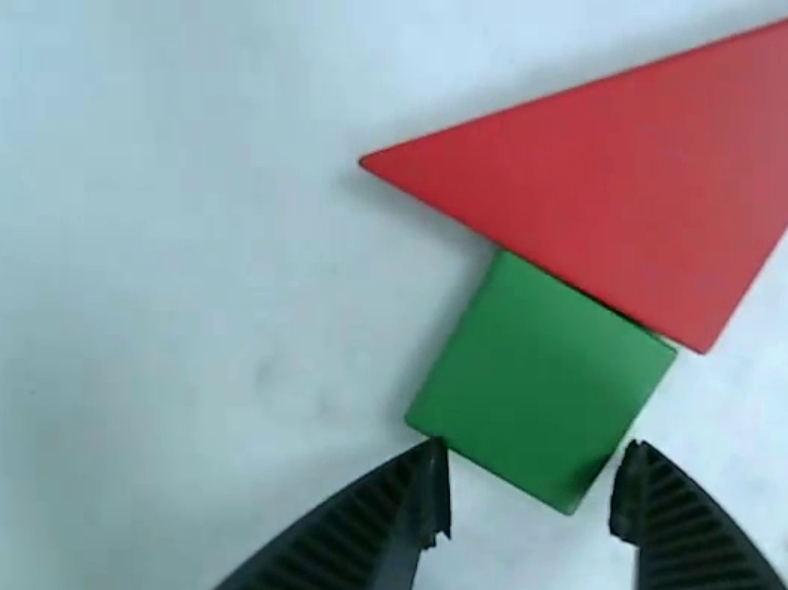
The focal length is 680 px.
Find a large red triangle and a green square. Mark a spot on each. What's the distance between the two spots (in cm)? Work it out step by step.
Large red triangle: at (661, 196), depth ≈ 11.9 cm
Green square: at (540, 375), depth ≈ 12.5 cm
Difference in the image plane ≈ 3.8 cm
Depth difference = 12.5 - 11.9 = 0.6 cm
Distance = √(difference in the image plane² + depth difference²) = √(3.8² + 0.6²) = 3.8 cm
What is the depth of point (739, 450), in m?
0.135
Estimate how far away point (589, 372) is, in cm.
12.5
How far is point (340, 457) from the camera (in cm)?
14.2
